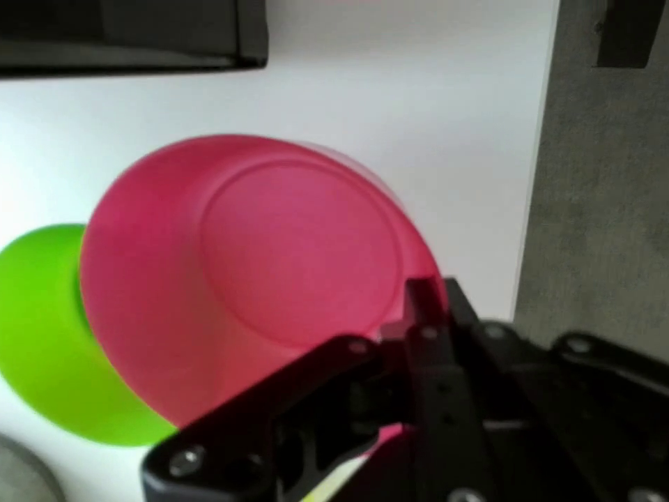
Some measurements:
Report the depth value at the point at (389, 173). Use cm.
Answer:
24.3cm
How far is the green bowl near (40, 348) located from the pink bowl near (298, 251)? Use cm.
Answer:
16.8cm
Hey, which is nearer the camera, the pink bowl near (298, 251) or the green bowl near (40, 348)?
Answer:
The pink bowl
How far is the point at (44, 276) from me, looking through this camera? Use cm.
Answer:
26.7cm
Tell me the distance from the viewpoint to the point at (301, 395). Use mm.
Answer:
102mm
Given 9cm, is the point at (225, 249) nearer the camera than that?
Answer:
No
